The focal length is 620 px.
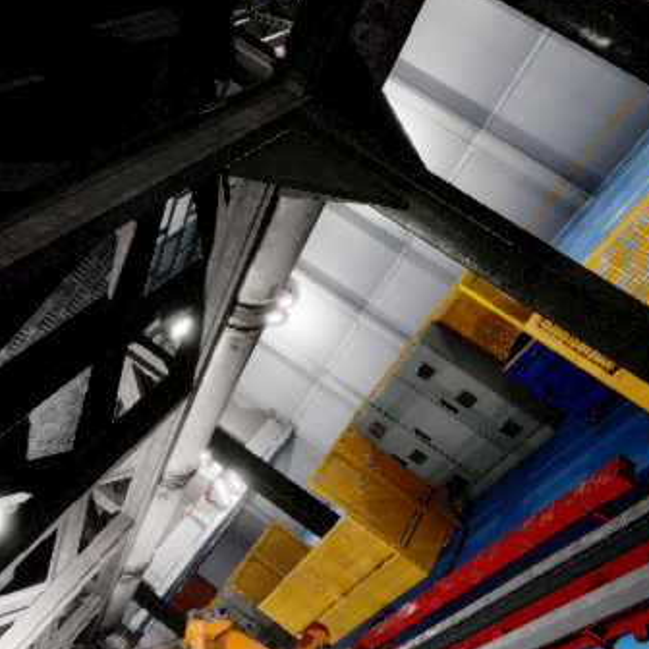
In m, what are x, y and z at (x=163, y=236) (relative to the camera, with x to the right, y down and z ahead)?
(-4.52, -2.36, 17.23)

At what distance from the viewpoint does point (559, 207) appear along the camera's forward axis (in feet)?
74.4

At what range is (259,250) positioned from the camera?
3609mm

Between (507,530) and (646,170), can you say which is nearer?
(507,530)

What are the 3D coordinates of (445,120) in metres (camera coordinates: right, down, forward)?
(3.61, -6.32, 22.59)

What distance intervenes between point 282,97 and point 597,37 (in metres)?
4.62

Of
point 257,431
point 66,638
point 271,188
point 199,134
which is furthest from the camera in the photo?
point 257,431

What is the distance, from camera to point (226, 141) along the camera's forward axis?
238 centimetres

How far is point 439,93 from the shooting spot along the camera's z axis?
74.0 feet

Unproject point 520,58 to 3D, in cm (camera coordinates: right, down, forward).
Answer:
(544, -751, 2131)

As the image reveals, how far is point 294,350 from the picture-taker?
97.3 ft

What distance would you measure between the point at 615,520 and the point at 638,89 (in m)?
18.6

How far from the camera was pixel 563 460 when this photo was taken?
25.9 ft

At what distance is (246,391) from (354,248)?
10214 millimetres

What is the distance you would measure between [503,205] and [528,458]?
51.1 ft

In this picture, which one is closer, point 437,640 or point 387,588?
point 437,640

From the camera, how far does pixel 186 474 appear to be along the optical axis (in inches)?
202

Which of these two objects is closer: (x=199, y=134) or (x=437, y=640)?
(x=199, y=134)

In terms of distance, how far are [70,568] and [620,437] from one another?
18.7 feet

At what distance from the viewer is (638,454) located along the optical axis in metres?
6.33

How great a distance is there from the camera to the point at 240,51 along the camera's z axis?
119 inches

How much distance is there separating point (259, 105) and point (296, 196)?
55 centimetres

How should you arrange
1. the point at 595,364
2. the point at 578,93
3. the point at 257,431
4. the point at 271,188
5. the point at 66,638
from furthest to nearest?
the point at 257,431
the point at 578,93
the point at 595,364
the point at 66,638
the point at 271,188
